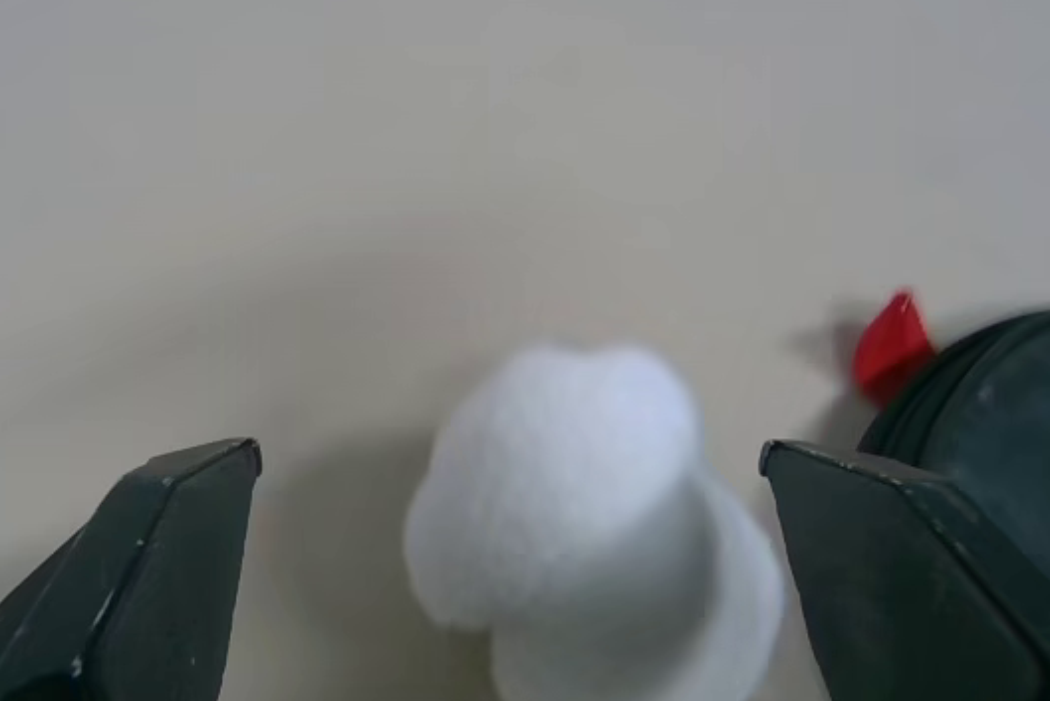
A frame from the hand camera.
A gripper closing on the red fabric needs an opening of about 0.019m.
